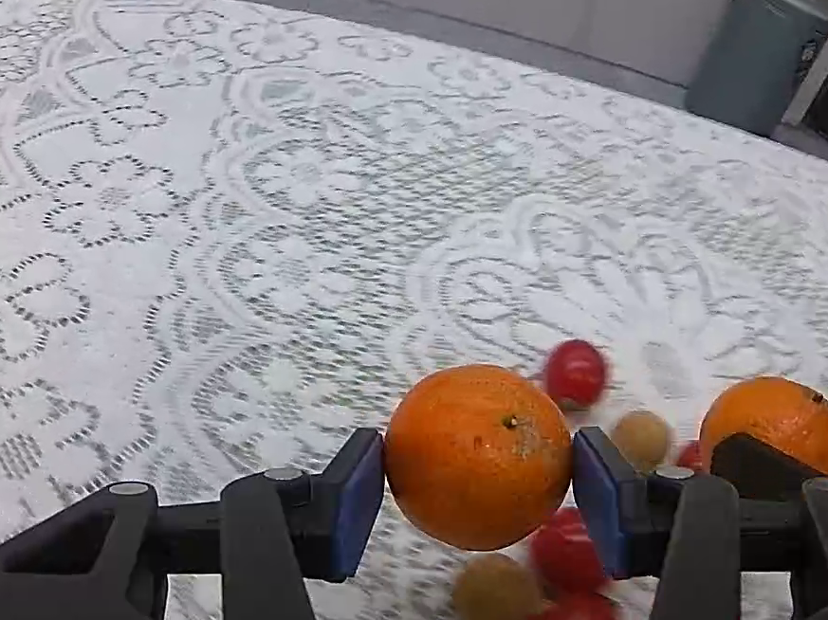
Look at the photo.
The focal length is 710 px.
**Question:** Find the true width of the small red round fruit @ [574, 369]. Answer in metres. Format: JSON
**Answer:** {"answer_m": 0.026}

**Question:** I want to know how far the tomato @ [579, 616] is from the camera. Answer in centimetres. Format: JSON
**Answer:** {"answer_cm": 19.8}

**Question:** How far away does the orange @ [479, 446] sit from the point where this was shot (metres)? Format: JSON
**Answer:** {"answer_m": 0.135}

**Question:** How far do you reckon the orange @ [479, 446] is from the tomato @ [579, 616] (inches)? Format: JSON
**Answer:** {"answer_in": 3.9}

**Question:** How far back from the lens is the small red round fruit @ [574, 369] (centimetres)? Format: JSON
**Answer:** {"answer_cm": 28.1}

